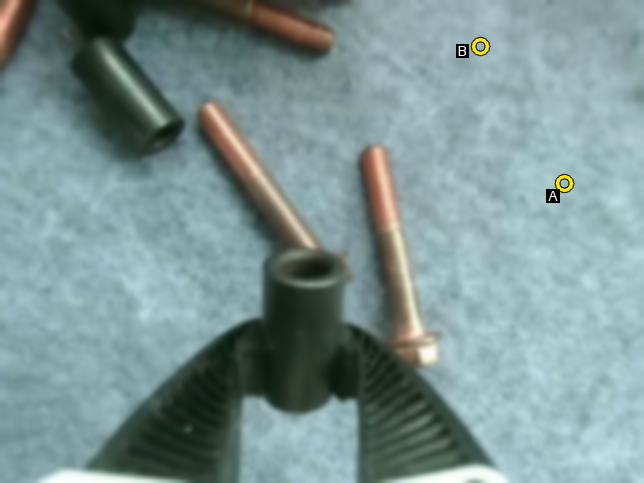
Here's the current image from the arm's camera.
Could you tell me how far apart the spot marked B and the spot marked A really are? 0.058 m
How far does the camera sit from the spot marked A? 0.174 m
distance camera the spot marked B 0.175 m
